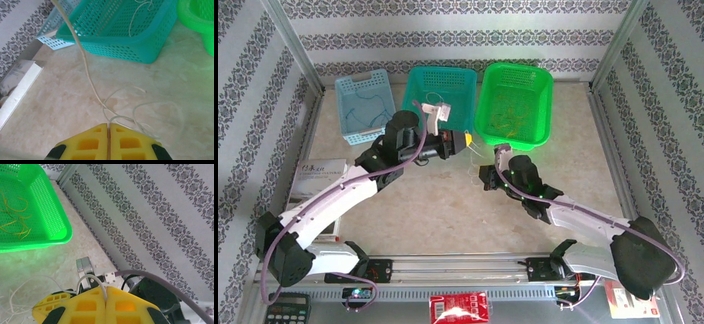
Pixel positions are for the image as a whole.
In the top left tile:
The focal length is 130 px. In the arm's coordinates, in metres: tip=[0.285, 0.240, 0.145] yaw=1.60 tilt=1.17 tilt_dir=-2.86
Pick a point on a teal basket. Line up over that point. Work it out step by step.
Teal basket: at (133, 50)
Going straight down, the gripper lands at: (154, 155)
Gap right in the picture ≈ 0.015 m, ignoring height (the point only appears left of the landing spot because of the viewpoint)
Gap up in the picture ≈ 0.144 m
Picture right, in the arm's axes = (cos(yaw), sin(yaw)) = (cos(1.60), sin(1.60)) = (-0.029, 1.000)
Picture up, in the arm's axes = (-sin(yaw), cos(yaw)) = (-1.000, -0.029)
Move = gap right × picture right + gap up × picture up = 0.015 × (-0.029, 1.000) + 0.144 × (-1.000, -0.029) = (-0.144, 0.011) m
Target = tip + move = (0.285, 0.240) + (-0.144, 0.011) = (0.141, 0.251) m
Distance to move = √((-0.144)² + 0.011²) = 0.144 m
Lined up before the move (within 0.02 m)? 0.144 ≥ 0.02, so no
